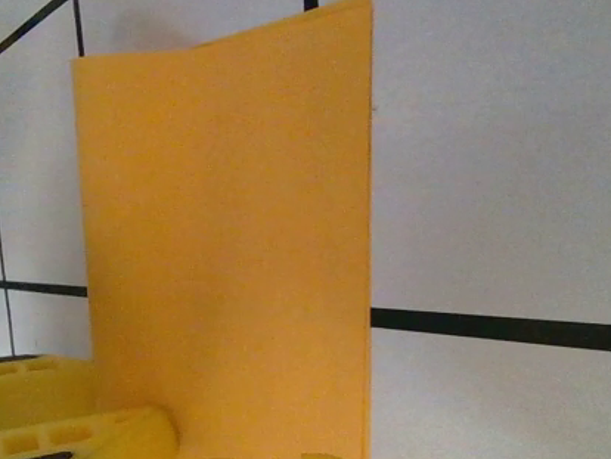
Q: Need depth of pixel 173,251 from the camera.
A: 161 mm
Q: What's the depth of pixel 393,67 in this frame?
A: 109 mm
Q: From where the camera stands, is pixel 99,442 or pixel 402,170 closer?
A: Pixel 402,170
Q: Determine whether pixel 380,233 or pixel 540,112 is closer to the camera.
A: Pixel 540,112
Q: Kindly provide the distance between pixel 527,216 and pixel 540,112.
A: 16 mm
